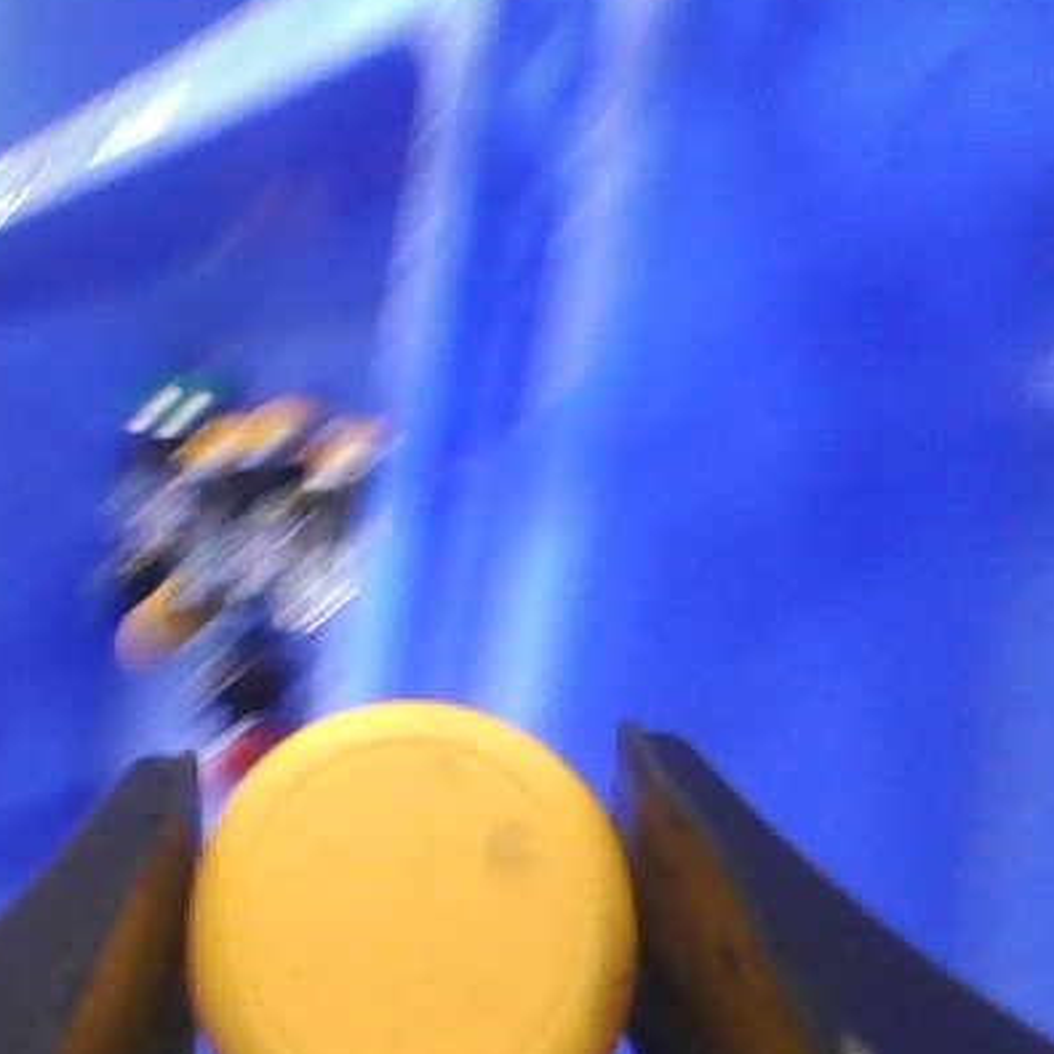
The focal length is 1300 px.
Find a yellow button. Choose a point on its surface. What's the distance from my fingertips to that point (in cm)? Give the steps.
Where the fingertips would meet: at (409, 843), depth: about 11.7 cm
Yellow button: at (412, 916), depth: about 9.3 cm
Forward = object depth - fingertip depth = 9.3 - 11.7 = -2.4 cm
Right of the fingertips: about 0.0 cm
Down from the fingertips: about -0.2 cm
Distance = sqrt(forward^2 + right^2 + down^2) = sqrt((-2.4)^2 + 0.0^2 + (-0.2)^2) = 2.4 cm
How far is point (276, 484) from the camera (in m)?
0.545
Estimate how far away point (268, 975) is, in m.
0.091
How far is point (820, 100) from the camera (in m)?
0.265
